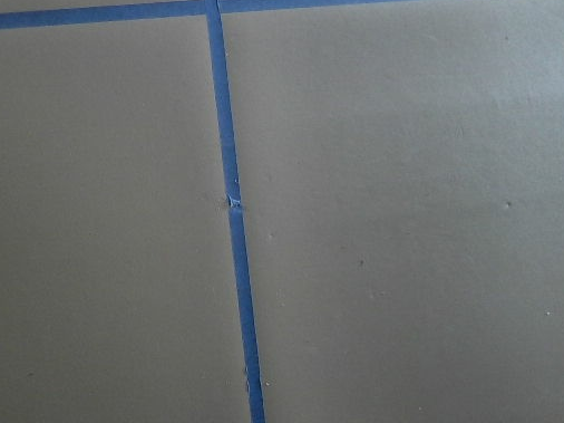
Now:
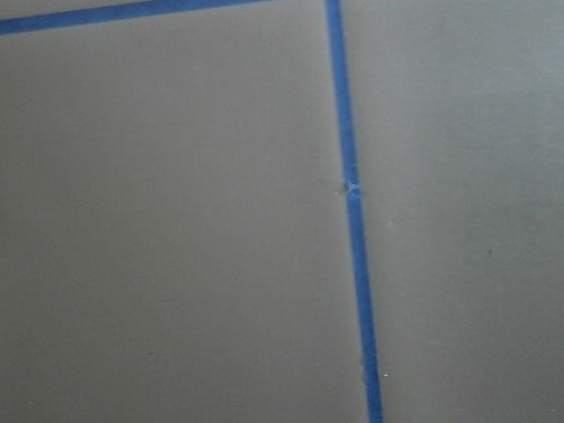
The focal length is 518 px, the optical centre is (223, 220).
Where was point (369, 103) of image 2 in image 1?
[250, 121]
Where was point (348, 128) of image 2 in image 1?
[230, 145]
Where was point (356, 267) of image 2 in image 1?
[238, 279]
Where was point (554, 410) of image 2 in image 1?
[422, 409]
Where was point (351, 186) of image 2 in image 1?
[233, 202]
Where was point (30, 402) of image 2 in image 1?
out of view
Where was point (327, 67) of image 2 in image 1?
[209, 85]
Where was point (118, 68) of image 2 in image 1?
out of view
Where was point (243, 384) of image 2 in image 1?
[128, 399]
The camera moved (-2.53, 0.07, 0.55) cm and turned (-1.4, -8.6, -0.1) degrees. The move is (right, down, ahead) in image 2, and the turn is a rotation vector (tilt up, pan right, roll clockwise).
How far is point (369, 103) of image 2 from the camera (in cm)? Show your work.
Same point in image 1: (250, 121)
Lens distortion: small
With the camera's turn undone = (250, 121) rotated by (1.4, 8.6, 0.1) degrees = (330, 106)
Disparity in x = 330 − 369 = -39 px
Pixels from centre = 330 − 223 = 107 px
Depth = (focal length × move right − pixels from centre × move ahead) / disparity = (518 × (-2.53) − 107 × 0.55) / (-39) = (-1310.54 − 58.85) / (-39) = -1369.39 / (-39) = 35.1 cm
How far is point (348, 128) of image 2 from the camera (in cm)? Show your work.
Same point in image 1: (230, 145)
Lens distortion: small
With the camera's turn undone = (230, 145) rotated by (1.4, 8.6, 0.1) degrees = (309, 131)
Disparity in x = 309 − 348 = -39 px
Pixels from centre = 309 − 223 = 86 px
Depth = (focal length × move right − pixels from centre × move ahead) / disparity = (518 × (-2.53) − 86 × 0.55) / (-39) = (-1310.54 − 47.3) / (-39) = -1357.84 / (-39) = 34.8 cm
